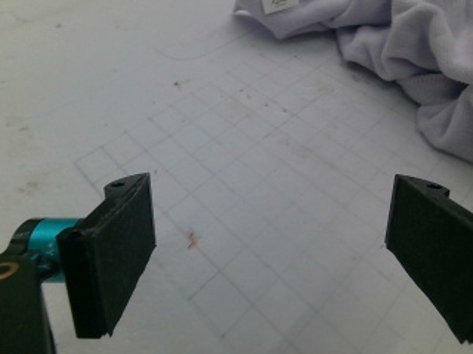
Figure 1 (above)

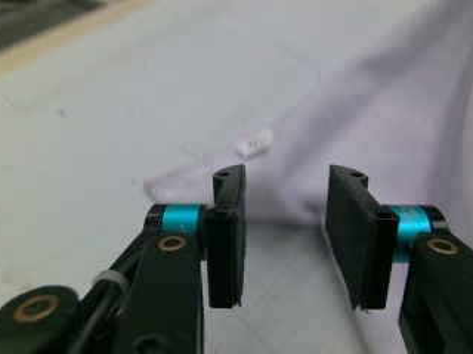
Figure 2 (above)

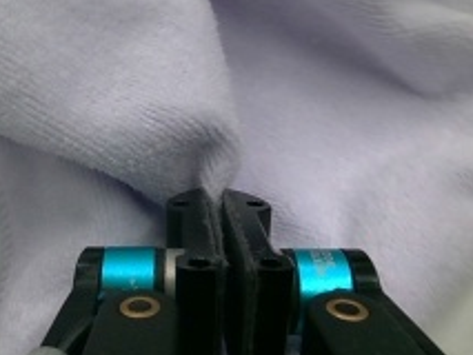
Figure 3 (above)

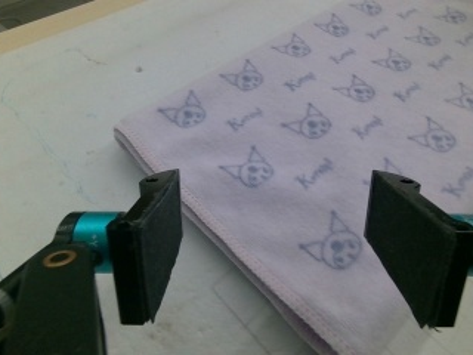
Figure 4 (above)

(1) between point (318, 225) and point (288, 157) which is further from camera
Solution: point (288, 157)
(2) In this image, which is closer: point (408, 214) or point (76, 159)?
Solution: point (408, 214)
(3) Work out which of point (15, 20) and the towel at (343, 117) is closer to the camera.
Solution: towel at (343, 117)
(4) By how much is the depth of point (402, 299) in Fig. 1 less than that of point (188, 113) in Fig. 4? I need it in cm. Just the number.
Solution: 4.9
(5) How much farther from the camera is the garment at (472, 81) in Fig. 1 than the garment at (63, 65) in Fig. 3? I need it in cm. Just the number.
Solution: 10.3
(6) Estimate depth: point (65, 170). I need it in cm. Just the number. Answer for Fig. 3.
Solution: 9.8
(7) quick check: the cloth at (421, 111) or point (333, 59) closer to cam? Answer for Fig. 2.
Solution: cloth at (421, 111)
